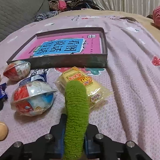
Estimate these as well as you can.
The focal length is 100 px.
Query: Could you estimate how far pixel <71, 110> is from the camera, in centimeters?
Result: 9.1 centimeters.
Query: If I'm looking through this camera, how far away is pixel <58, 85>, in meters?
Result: 0.196 meters.
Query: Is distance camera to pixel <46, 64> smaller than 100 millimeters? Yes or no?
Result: No.
